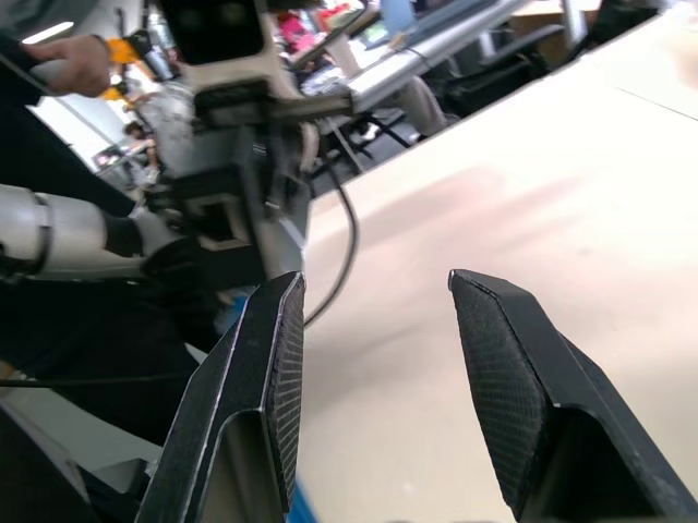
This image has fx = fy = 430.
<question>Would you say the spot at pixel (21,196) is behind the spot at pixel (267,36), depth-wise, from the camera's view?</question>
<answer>yes</answer>
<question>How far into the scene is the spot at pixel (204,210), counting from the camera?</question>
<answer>Roughly 0.172m from the viewpoint.</answer>
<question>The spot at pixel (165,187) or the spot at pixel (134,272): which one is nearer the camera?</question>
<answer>That's the spot at pixel (165,187).</answer>
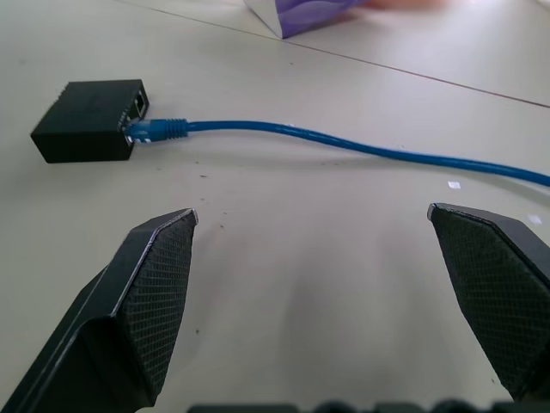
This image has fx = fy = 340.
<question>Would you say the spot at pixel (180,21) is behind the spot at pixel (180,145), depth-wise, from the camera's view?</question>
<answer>yes</answer>
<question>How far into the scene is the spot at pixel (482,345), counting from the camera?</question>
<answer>Roughly 0.077m from the viewpoint.</answer>
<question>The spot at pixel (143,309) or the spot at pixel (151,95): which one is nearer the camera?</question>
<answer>That's the spot at pixel (143,309).</answer>
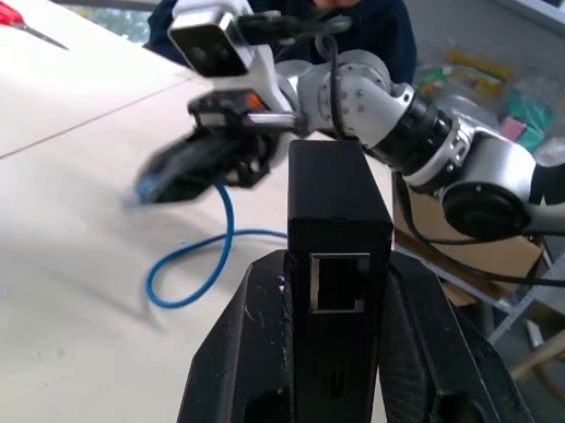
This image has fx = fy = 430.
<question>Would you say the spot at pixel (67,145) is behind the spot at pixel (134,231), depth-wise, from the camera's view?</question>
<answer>yes</answer>
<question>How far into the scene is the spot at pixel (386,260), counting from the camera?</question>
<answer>Roughly 0.083m from the viewpoint.</answer>
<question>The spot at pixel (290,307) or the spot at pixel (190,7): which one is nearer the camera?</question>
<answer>That's the spot at pixel (290,307).</answer>
